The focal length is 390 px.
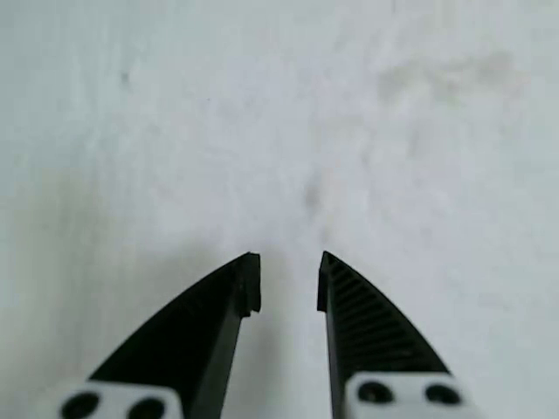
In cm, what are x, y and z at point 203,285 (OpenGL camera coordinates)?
(-2.2, -2.2, -11.5)

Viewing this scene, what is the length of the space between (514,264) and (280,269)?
0.086m

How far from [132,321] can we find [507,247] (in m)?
0.147

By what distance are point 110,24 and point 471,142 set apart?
0.621ft

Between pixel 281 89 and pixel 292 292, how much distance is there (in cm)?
9.2

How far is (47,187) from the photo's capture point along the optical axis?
0.186 meters

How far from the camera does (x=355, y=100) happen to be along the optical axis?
0.568 feet

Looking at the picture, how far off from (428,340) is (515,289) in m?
0.036

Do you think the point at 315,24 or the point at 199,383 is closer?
the point at 199,383

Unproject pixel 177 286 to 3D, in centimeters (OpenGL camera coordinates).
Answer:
(-4.2, -3.2, -16.1)

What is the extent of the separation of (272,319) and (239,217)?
44 mm

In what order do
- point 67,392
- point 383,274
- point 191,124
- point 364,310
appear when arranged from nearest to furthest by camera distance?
point 67,392 < point 364,310 < point 383,274 < point 191,124

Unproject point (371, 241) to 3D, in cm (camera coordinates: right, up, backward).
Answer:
(3.6, -1.3, -15.4)

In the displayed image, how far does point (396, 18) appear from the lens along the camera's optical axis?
0.182 metres

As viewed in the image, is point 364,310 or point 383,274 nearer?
point 364,310

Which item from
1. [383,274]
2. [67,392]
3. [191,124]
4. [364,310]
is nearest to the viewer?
[67,392]

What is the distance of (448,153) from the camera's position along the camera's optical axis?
0.522ft

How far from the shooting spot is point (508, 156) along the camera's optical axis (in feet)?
0.508

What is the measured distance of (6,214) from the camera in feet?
0.608

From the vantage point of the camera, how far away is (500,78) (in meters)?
0.165

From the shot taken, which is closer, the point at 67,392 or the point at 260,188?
the point at 67,392

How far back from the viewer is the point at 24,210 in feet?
0.605

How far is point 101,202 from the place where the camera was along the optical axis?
0.587 ft
